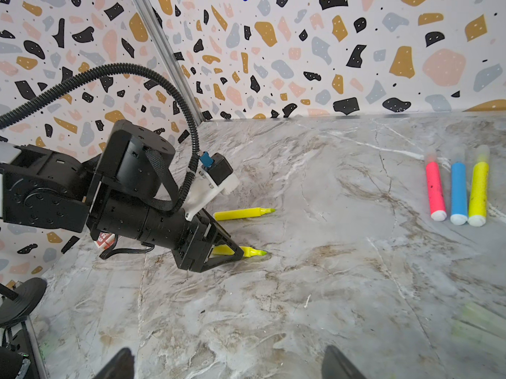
Prompt: As seen in the picture, which way should the gripper move horizontally to make room between itself and the yellow pen at x=478, y=190?
Options: right | left
Response: left

Prompt: Which way sideways should the pink pen at x=434, y=188 move so that it sits halfway across the photo horizontally?
Options: right | left
Response: left

